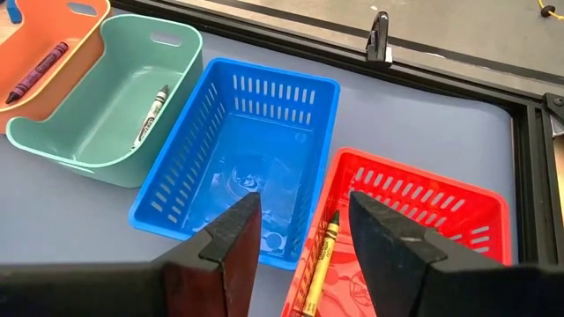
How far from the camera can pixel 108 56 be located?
27.3 centimetres

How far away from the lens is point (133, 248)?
22.1cm

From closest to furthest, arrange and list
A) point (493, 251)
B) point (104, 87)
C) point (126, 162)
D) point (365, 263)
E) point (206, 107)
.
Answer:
point (365, 263)
point (493, 251)
point (126, 162)
point (206, 107)
point (104, 87)

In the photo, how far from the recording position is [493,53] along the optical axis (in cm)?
161.5

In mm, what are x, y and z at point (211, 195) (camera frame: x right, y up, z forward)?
(-59, -31, 242)

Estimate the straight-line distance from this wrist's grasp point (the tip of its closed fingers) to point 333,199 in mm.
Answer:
106

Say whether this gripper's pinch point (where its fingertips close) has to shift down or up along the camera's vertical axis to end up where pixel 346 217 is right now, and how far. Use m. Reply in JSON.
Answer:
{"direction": "down", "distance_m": 0.029}

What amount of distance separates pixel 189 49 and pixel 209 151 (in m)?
0.104

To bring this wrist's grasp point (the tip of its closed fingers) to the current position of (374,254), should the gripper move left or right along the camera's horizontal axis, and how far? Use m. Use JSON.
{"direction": "right", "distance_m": 0.018}

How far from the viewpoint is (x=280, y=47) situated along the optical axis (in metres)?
0.329

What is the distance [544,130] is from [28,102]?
436mm

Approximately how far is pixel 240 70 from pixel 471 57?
1.811m

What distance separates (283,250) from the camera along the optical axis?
0.721 feet

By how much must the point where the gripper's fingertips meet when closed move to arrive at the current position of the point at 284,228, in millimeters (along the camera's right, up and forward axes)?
(-8, -38, 119)

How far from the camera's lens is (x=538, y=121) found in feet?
0.889

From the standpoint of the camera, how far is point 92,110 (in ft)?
0.847

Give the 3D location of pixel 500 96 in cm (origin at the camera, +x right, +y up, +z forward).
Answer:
(22.2, 6.2, 28.8)

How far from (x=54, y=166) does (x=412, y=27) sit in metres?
1.941

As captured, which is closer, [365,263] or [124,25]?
[365,263]

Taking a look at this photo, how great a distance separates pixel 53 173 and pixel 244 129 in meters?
0.174

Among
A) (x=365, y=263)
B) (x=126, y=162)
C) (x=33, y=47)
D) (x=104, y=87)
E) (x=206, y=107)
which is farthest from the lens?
(x=33, y=47)

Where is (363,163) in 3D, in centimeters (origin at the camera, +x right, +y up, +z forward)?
(5.7, -0.4, 20.0)

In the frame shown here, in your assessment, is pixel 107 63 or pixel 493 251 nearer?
pixel 493 251

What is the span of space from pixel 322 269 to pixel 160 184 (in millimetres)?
128

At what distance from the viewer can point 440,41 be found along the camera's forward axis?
1660mm

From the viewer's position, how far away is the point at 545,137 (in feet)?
0.856

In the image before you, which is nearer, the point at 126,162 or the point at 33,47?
the point at 126,162
